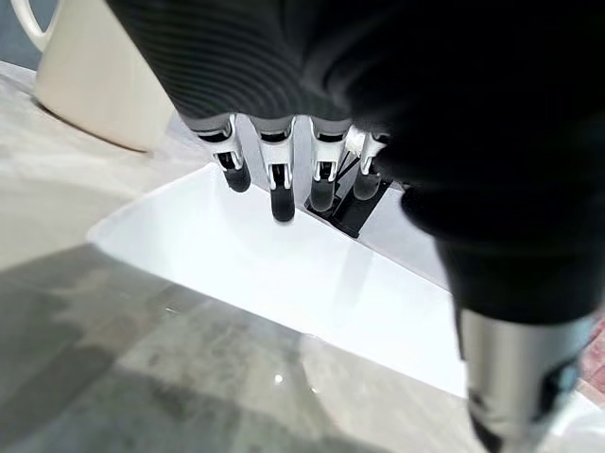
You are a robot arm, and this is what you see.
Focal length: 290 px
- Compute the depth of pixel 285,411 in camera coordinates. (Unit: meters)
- about 0.080 m
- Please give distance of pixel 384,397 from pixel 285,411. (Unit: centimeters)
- about 5.3 cm
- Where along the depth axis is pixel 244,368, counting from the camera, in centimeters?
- about 8.4 cm
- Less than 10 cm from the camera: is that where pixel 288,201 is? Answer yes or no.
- no
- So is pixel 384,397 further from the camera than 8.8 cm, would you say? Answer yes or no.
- yes
